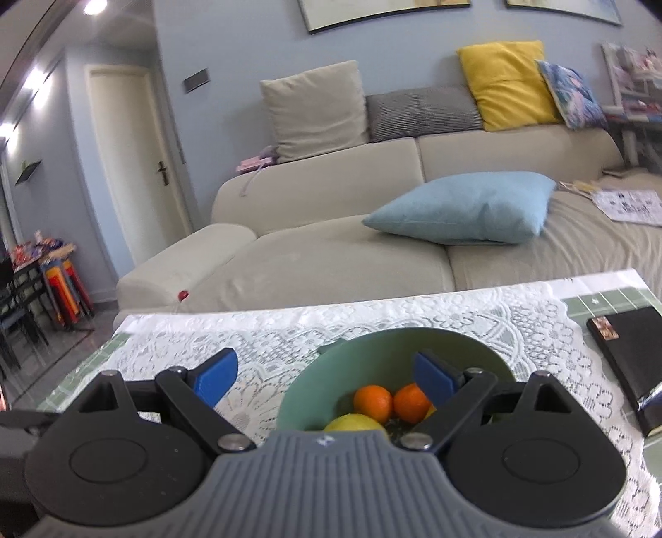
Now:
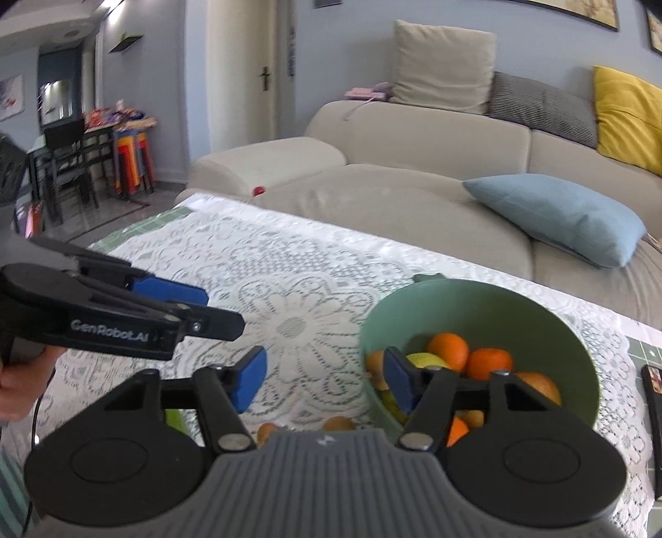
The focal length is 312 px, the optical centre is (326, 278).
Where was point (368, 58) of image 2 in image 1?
[247, 127]
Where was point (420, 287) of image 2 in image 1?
[326, 357]
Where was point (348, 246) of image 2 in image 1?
[271, 328]
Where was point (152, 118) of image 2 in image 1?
[71, 243]
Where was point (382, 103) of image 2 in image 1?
[271, 167]
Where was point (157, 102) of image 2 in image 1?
[71, 225]
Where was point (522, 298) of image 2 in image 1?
[427, 330]
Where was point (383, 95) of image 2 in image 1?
[270, 159]
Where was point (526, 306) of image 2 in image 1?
[433, 336]
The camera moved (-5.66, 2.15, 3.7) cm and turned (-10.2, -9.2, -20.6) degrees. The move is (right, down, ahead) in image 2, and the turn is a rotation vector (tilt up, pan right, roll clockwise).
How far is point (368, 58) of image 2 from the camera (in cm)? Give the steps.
In image 1: (247, 127)
Lens distortion: too large to triangulate
Depth ~ 122.2 cm
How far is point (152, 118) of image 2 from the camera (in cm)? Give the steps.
In image 1: (71, 243)
Lens distortion: too large to triangulate
Depth ~ 214.6 cm
